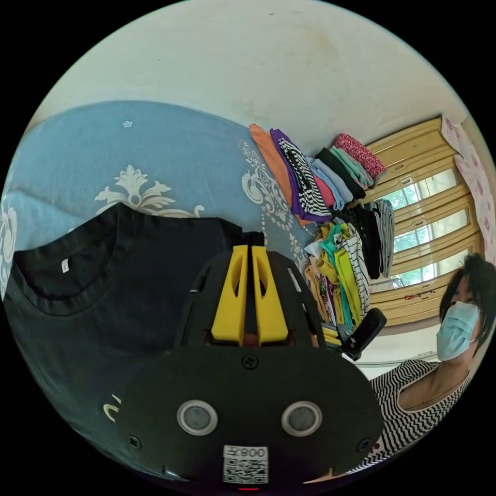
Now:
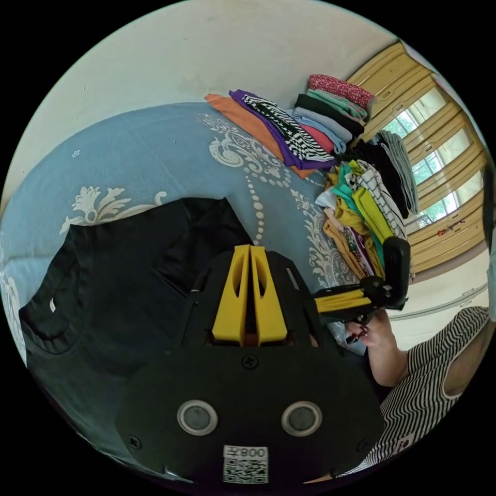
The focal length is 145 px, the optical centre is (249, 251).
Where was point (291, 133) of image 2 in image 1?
[305, 188]
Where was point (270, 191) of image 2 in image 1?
[275, 231]
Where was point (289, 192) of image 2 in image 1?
[288, 235]
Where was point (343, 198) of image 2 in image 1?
[327, 252]
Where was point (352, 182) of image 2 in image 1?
[337, 242]
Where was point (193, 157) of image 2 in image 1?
[229, 183]
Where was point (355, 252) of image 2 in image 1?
[323, 296]
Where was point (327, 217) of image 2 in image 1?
[310, 263]
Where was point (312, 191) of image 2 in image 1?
[305, 239]
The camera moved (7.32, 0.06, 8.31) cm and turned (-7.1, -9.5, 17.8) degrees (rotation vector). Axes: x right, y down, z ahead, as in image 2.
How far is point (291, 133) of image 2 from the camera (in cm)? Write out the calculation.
In image 1: (305, 188)
Lens distortion: too large to triangulate
Depth by eye: about 37.4 cm
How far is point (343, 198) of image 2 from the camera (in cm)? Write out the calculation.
In image 1: (327, 252)
Lens distortion: too large to triangulate
Depth by eye: about 37.3 cm
